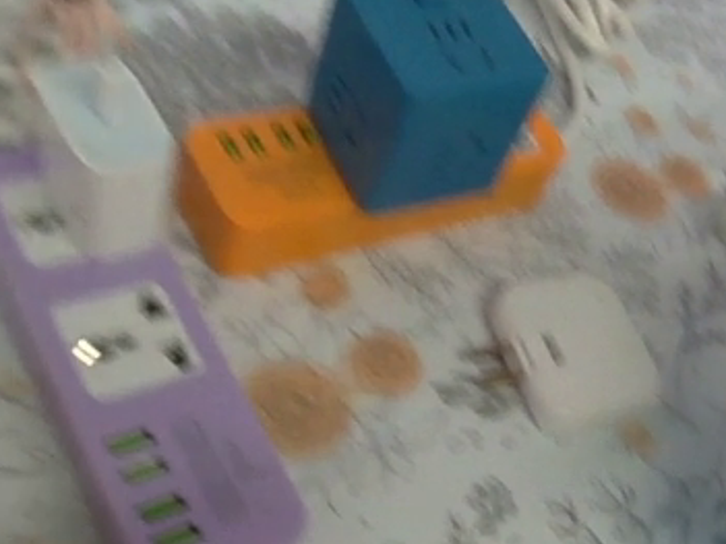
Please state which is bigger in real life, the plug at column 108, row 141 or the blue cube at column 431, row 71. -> blue cube
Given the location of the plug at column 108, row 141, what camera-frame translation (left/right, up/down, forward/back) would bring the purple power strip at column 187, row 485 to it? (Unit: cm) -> 2.2 left / 9.6 up / 0.2 back
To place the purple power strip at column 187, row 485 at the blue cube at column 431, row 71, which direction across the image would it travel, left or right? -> right
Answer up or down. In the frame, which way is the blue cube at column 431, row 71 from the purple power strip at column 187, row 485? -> up
